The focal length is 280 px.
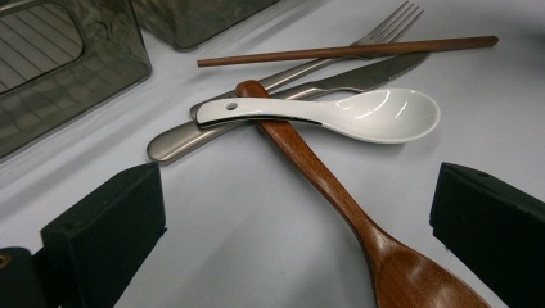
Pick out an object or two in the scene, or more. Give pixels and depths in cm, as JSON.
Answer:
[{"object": "steel fork", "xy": [378, 32], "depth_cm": 23.9}, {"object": "white ceramic spoon", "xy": [359, 116], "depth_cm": 16.1}, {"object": "wooden spoon", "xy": [334, 193], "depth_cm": 12.7}]

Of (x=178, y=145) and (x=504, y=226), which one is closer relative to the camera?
(x=504, y=226)

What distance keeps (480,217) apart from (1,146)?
19.6 cm

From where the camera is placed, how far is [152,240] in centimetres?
7.7

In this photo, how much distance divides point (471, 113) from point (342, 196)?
0.130m

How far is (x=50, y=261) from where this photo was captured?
0.170 ft

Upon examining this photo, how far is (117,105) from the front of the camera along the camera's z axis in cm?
16.8

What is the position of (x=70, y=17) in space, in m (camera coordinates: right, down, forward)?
(-0.095, -0.064, 0.129)

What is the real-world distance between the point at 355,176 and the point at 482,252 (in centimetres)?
8.4

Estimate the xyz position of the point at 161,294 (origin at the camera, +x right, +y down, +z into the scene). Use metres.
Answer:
(-0.044, 0.056, 0.111)

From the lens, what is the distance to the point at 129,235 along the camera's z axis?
6.7 cm

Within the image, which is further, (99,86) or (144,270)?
(99,86)

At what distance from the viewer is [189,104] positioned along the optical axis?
173mm

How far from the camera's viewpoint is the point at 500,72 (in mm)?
220

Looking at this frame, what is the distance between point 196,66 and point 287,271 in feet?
0.486

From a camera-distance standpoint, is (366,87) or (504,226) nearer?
(504,226)

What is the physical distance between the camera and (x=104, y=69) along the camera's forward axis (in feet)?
0.513

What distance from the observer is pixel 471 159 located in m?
0.164
